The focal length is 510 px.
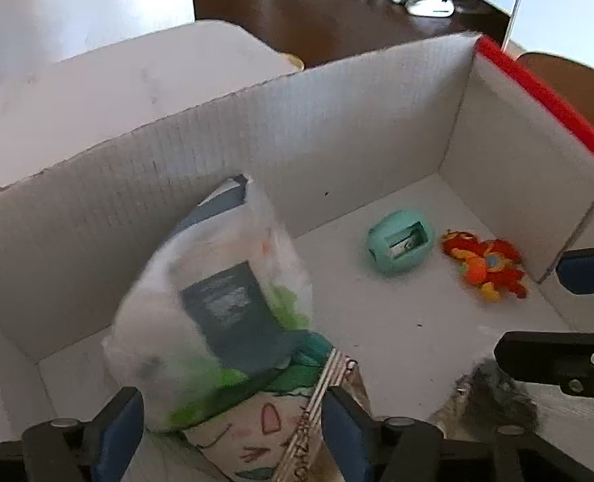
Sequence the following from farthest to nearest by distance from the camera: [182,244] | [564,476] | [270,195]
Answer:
[270,195] → [182,244] → [564,476]

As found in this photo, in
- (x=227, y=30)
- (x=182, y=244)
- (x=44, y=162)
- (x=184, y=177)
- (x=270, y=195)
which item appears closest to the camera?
(x=182, y=244)

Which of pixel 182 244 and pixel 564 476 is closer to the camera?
pixel 564 476

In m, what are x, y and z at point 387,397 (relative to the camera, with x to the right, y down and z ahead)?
(0.046, 0.076, 0.237)

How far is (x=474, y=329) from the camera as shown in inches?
10.29

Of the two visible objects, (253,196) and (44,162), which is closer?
(253,196)

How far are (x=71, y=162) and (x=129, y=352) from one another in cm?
7.3

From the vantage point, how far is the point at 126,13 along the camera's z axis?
1082 mm

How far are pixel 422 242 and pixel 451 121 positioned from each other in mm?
77

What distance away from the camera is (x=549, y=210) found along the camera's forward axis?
250mm

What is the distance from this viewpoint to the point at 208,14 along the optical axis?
74.98 inches

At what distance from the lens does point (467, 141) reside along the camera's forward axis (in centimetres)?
28.9

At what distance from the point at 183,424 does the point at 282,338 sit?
0.05 metres

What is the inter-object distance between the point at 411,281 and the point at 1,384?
21.1 centimetres

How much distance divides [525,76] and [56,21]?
3.534 feet

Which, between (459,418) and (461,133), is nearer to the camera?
(459,418)

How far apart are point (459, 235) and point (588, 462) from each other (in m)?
0.15

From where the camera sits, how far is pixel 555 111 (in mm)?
220

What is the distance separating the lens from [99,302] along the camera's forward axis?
231mm

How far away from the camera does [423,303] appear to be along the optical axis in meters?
0.27

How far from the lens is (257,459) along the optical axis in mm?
184

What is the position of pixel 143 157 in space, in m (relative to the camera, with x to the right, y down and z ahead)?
(-0.059, -0.033, 0.190)

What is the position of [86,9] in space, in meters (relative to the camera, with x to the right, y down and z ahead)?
(-0.465, -0.544, 1.005)
